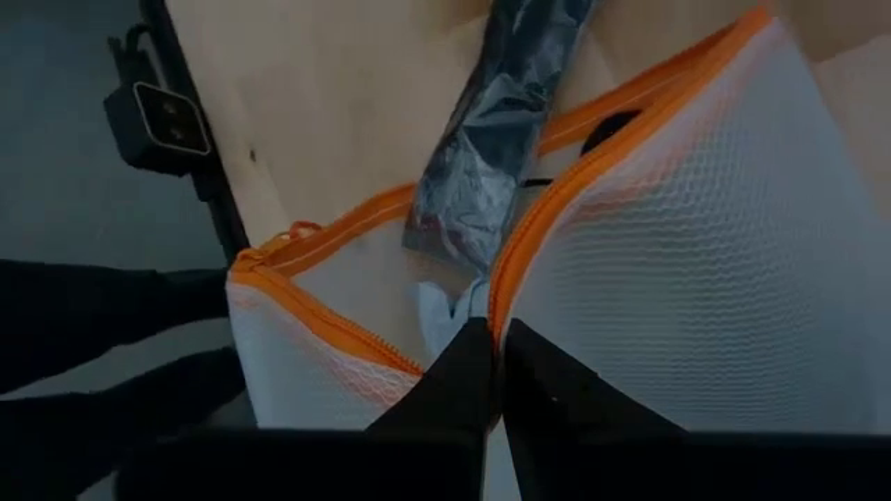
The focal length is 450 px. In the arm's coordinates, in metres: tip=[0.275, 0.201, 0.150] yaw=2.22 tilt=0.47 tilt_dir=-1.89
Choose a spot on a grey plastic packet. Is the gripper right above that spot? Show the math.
Grey plastic packet: at (460, 217)
Spot straight below the gripper: (543, 291)
Offset right in the image ~ -0.040 m
Offset up in the image ~ 0.039 m
Image right, in the arm's axes = (cos(yaw), sin(yaw)) = (cos(2.22), sin(2.22)) = (-0.605, 0.797)
Image up, in the arm's axes = (-sin(yaw), cos(yaw)) = (-0.797, -0.605)
Move = offset right * image right + offset up * image up = -0.040 * (-0.605, 0.797) + 0.039 * (-0.797, -0.605) = (-0.007, -0.055) m
New position = tip + move = (0.275, 0.201) + (-0.007, -0.055) = (0.268, 0.146) m
Length of the move = sqrt((-0.007)**2 + (-0.055)**2) = 0.055 m
Lined up (within 0.02 m)? 0.055 >= 0.02, so no
